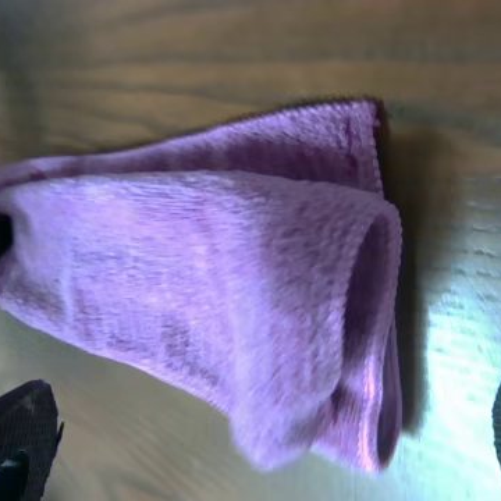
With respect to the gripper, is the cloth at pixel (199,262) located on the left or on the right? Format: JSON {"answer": "left"}
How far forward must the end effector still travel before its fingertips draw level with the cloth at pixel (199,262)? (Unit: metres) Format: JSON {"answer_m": 0.084}
